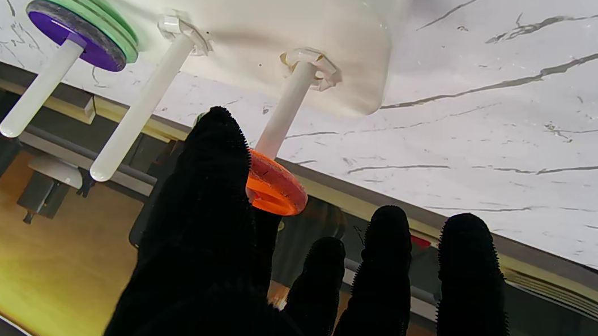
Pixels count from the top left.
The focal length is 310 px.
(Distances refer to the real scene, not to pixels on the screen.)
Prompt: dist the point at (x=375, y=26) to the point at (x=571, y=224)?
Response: approx. 25.7 cm

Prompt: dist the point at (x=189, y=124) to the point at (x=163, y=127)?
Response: approx. 31.5 cm

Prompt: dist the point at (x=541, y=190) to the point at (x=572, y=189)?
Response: approx. 1.9 cm

